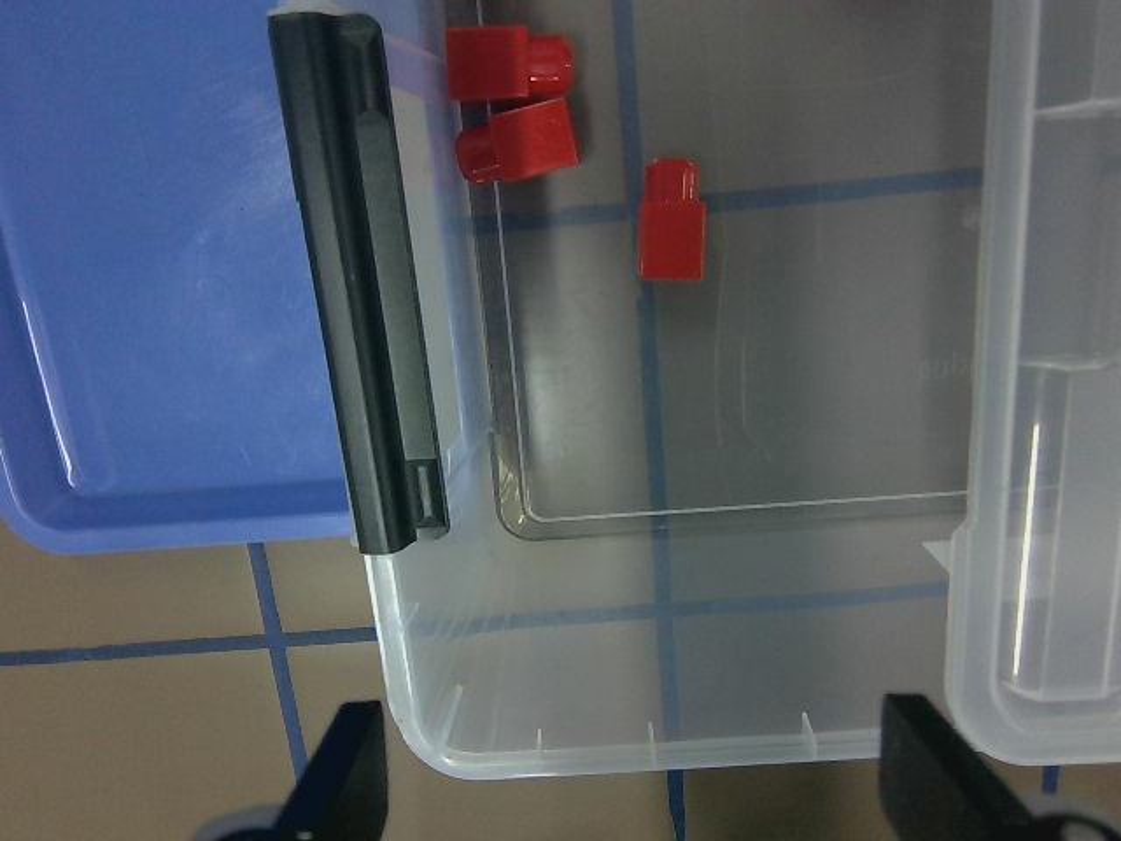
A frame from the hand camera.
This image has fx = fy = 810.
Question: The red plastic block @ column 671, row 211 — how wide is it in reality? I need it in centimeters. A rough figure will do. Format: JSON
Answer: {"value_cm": 3}

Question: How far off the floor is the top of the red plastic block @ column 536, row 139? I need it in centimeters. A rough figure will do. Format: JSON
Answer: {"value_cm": 4}

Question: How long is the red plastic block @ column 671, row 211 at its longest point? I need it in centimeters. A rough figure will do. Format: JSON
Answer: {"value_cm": 6}

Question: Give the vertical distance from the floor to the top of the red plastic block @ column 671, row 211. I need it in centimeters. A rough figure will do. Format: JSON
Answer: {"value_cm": 4}

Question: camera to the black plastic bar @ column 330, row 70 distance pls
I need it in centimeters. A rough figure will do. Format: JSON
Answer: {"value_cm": 24}

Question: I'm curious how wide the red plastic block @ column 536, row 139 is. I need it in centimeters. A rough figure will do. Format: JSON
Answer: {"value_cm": 3}

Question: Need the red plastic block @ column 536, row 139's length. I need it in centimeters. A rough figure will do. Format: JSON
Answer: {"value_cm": 6}

